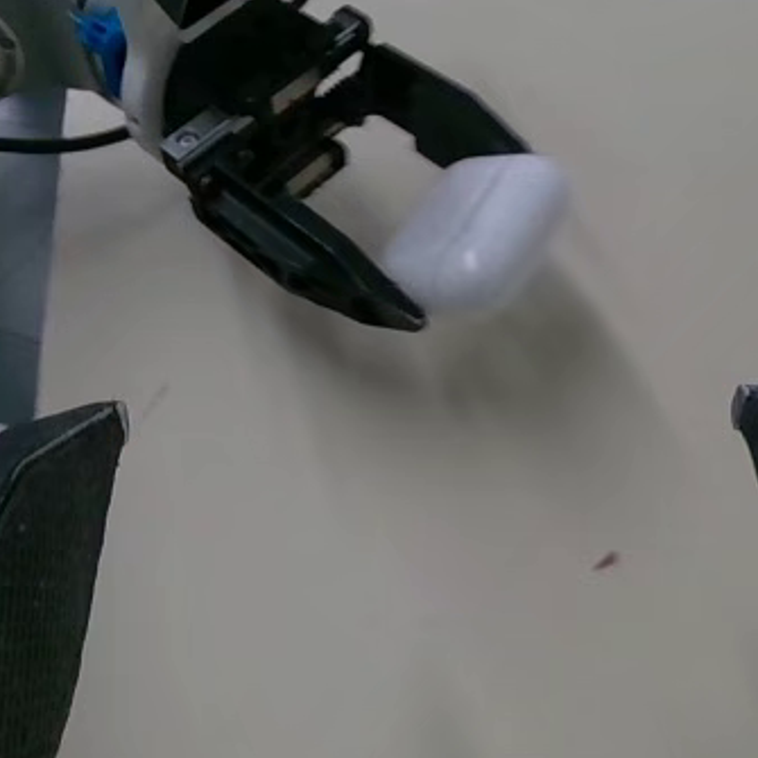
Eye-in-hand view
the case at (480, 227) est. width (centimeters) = 5.5
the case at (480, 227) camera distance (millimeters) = 236
